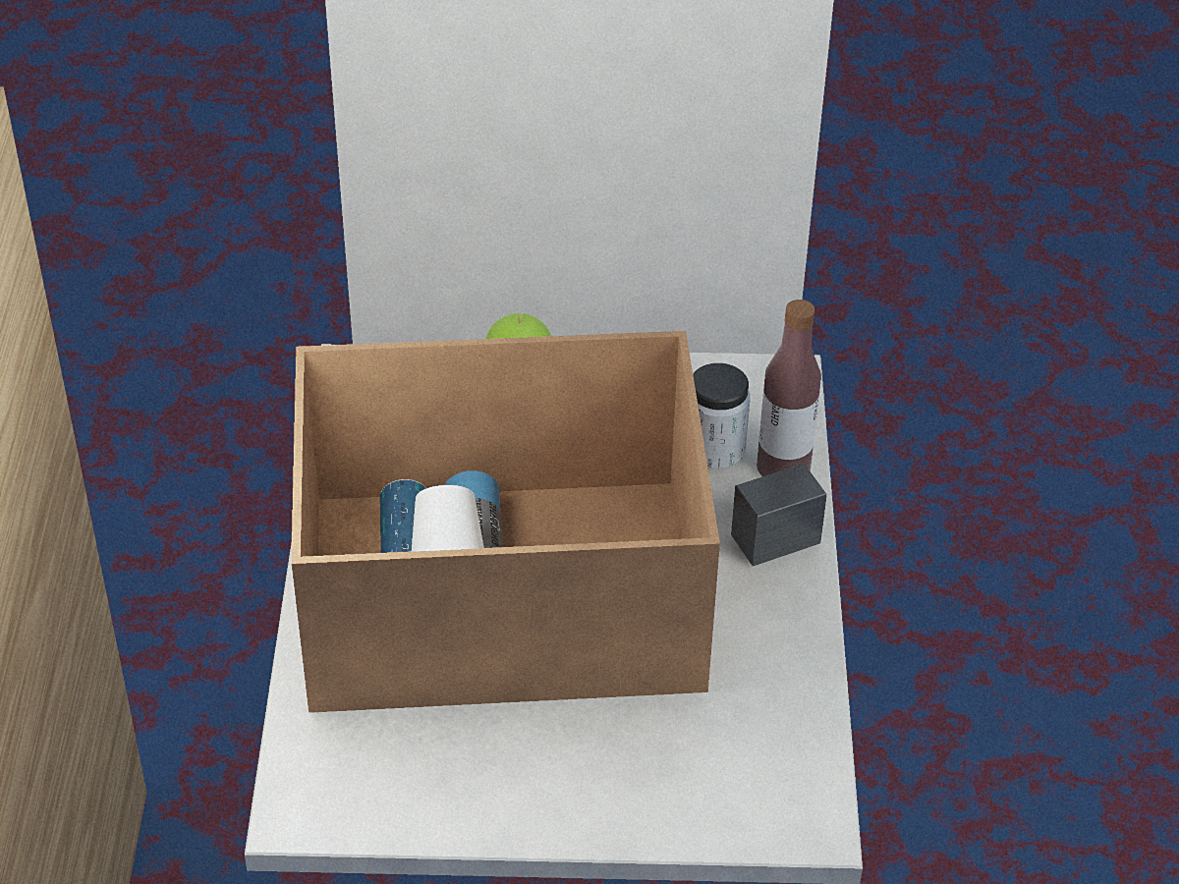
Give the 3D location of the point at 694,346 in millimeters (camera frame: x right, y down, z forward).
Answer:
(142, -130, 3078)

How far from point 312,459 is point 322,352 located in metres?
0.131

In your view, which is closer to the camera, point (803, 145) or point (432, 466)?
point (432, 466)

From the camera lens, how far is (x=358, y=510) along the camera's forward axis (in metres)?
2.455

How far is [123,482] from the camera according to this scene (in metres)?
3.729

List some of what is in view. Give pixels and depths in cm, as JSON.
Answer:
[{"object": "bottle", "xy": [790, 396], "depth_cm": 240.1}, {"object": "block", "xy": [778, 514], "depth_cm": 236.6}]

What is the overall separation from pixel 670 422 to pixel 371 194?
0.671m

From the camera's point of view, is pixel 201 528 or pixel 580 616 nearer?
pixel 580 616

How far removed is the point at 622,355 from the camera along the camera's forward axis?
2350mm

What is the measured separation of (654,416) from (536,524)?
0.567ft

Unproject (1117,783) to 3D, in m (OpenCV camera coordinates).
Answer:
(0.772, 0.499, 3.322)

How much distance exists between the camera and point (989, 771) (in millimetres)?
3334

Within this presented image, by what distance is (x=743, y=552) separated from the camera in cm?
242.1

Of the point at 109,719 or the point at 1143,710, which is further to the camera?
the point at 1143,710

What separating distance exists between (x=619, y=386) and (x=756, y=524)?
203 millimetres

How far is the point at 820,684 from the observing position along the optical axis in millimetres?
2296

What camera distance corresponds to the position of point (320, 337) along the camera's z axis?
13.088 ft

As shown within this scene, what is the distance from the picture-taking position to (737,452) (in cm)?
249.9
